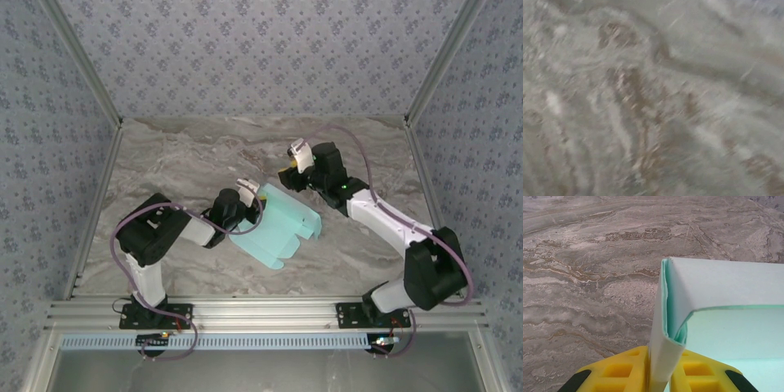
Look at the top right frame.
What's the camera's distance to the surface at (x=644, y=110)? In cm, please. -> 36.1
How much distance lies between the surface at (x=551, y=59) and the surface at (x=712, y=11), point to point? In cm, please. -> 20.2
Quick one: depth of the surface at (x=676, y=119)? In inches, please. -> 14.0
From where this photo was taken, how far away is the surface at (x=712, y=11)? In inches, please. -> 18.4
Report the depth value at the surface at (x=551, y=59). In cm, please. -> 40.0
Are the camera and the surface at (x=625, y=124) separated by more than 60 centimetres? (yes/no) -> no
